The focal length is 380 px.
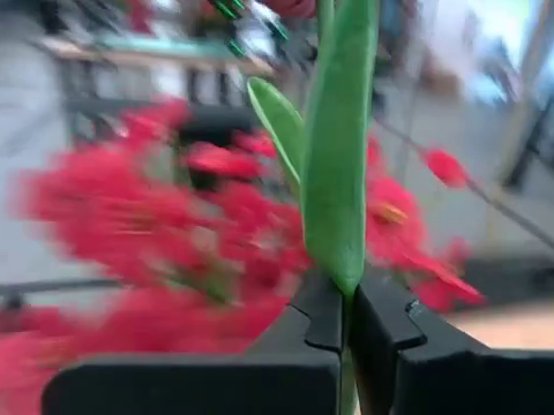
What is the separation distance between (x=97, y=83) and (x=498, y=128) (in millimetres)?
3559

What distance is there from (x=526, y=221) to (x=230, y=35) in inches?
100.39

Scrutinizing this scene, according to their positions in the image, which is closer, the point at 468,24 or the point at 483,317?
the point at 483,317

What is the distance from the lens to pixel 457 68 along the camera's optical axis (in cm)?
365.7

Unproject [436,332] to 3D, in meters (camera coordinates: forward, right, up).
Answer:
(0.061, 0.027, -0.021)

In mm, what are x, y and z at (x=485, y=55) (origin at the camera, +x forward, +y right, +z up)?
(3531, 2049, 1494)

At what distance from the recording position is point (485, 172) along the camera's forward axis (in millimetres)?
3336

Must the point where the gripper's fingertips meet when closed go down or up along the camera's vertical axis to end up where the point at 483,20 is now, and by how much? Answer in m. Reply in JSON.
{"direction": "up", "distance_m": 1.815}

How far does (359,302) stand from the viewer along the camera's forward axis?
3.09 inches

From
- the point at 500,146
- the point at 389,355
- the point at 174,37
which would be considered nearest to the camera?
the point at 389,355

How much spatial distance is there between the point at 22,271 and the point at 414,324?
6.898ft

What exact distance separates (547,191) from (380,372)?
151.20 inches

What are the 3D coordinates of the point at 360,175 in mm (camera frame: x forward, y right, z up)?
(88, 20, 8)

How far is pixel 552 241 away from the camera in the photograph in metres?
2.385

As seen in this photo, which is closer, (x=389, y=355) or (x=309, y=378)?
(x=309, y=378)

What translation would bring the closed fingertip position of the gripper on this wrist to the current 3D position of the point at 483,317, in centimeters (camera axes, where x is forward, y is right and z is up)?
(42.8, 29.2, -14.5)

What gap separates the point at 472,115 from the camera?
3714mm

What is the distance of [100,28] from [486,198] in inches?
126.86

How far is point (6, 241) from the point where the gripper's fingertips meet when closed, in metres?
2.304

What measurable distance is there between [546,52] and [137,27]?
3555mm

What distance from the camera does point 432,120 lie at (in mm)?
3663

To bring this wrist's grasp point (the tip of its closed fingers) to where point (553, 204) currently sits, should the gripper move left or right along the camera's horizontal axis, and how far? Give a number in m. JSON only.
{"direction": "right", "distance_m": 2.256}

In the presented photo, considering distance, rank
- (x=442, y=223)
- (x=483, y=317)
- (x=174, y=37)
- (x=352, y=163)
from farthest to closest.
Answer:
(x=174, y=37)
(x=442, y=223)
(x=483, y=317)
(x=352, y=163)

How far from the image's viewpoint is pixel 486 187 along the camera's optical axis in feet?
10.032

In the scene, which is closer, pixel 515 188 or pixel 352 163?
pixel 352 163

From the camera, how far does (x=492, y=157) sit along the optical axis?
3447 millimetres

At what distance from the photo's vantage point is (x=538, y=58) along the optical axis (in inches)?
131.17
